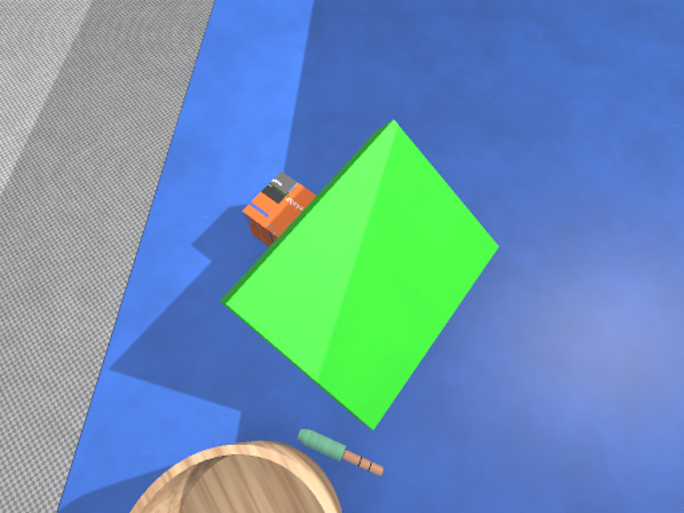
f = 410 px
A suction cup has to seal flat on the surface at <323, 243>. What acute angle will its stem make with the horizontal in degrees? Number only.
60
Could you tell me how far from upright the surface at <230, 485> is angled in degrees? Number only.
90
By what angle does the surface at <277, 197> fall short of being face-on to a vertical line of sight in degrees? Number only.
0
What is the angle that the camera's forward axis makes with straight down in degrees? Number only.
22
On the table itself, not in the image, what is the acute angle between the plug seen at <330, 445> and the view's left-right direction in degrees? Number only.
23
